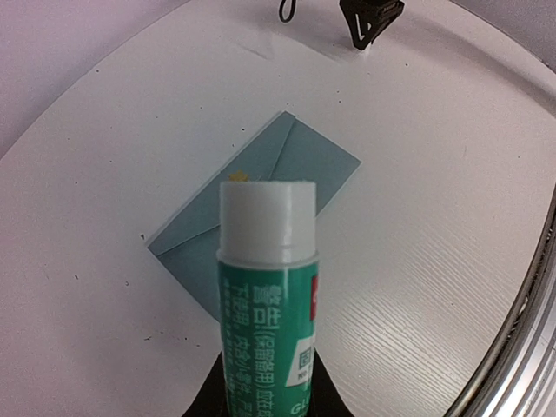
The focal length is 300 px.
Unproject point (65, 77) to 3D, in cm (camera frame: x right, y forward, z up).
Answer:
(-37.3, 41.7, 22.9)

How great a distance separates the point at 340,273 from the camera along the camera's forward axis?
0.883ft

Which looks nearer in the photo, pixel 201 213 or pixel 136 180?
pixel 201 213

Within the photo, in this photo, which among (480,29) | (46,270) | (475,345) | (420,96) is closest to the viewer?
(475,345)

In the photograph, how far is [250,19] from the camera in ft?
1.419

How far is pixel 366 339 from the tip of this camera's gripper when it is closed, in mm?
189

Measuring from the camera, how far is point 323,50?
1.268ft

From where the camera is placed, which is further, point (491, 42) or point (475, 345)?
point (491, 42)

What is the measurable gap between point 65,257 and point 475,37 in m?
0.737

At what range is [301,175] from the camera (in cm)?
31.0

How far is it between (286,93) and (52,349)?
43.0 centimetres

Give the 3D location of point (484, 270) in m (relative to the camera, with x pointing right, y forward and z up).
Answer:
(0.230, 0.254, -0.072)

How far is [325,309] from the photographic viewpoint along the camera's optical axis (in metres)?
0.258

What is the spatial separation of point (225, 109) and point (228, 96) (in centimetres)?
2.1

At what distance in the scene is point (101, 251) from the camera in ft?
0.971

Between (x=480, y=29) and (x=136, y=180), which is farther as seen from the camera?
(x=480, y=29)

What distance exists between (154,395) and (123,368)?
0.042m

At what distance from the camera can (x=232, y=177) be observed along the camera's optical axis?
0.315m

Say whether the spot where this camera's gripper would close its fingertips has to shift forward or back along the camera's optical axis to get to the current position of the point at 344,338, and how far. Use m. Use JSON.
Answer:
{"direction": "forward", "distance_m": 0.153}

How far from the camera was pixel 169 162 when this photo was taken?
0.332 meters

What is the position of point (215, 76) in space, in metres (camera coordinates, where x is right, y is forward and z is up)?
(-0.076, 0.382, 0.177)

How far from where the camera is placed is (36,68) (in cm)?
35.7

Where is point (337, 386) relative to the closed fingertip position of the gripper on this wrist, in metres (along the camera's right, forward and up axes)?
(0.062, 0.136, -0.113)

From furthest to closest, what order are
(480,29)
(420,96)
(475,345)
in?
(480,29)
(420,96)
(475,345)

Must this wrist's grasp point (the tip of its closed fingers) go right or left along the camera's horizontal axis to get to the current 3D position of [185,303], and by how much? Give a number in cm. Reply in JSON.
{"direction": "left", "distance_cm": 8.2}

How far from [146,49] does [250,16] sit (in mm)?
187

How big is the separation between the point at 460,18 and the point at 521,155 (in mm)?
319
